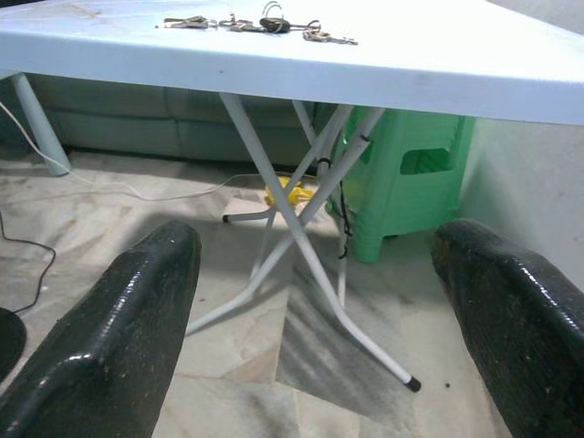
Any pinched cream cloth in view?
Nope
Where in the image do you see any keys, and how far from the camera (in inches)? If something is missing from the image, reply 'n/a'.
264,23, 17.2in
Give the pixel coordinates of the green plastic stool. If something is missing from the image, reply 'n/a'.
405,187
Is the point at 532,298 at a shallower depth than the point at 233,202?
Yep
Could you check which is nearer to the camera, the point at 107,291 or the point at 216,201?
The point at 107,291
